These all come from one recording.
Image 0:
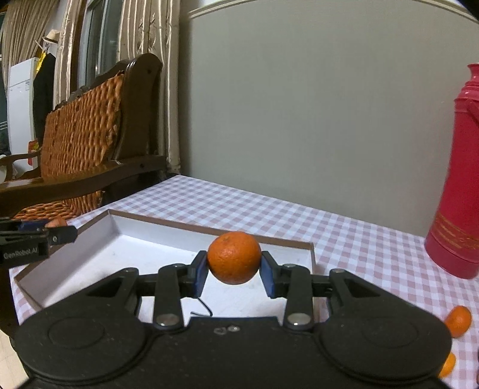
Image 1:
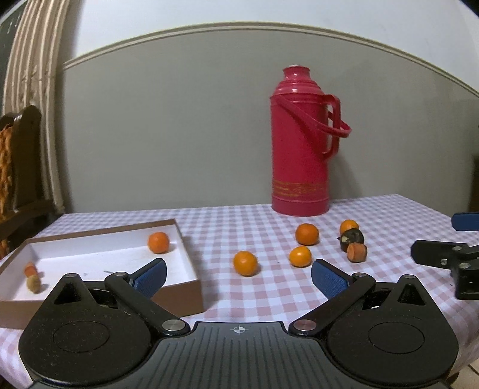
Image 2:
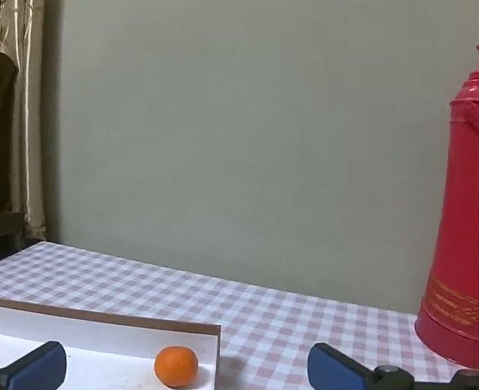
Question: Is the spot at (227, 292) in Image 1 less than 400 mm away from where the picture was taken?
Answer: Yes.

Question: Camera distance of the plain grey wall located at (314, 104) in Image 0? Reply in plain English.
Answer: It's 444 mm away.

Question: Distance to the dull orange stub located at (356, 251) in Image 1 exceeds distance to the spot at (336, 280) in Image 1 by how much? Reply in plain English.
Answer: 190 mm.

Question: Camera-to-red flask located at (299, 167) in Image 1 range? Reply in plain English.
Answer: I'd say 492 mm.

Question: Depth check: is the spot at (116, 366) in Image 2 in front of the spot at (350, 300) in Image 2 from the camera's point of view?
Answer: Yes.

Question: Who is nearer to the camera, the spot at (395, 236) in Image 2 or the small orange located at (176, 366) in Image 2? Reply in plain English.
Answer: The small orange located at (176, 366) in Image 2 is closer to the camera.

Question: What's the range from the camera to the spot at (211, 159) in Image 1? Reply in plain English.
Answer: That's 629 mm.

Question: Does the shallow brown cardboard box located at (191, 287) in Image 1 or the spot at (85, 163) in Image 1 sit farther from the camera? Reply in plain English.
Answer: the spot at (85, 163) in Image 1

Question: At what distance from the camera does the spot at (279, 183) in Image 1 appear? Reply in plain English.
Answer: Roughly 537 mm from the viewpoint.

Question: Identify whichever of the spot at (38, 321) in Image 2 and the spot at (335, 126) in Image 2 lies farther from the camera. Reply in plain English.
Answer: the spot at (335, 126) in Image 2

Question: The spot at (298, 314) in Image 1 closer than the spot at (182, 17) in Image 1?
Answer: Yes.

